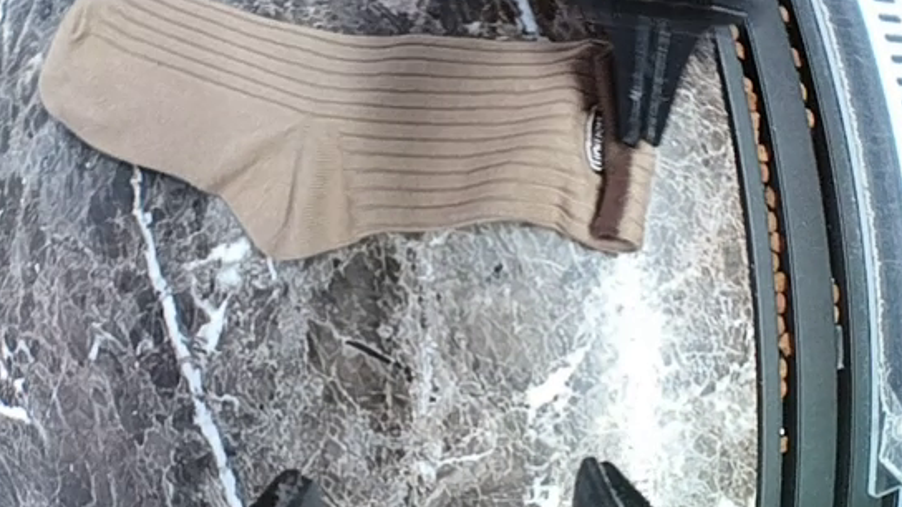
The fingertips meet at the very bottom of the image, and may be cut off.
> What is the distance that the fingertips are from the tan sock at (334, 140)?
0.14 m
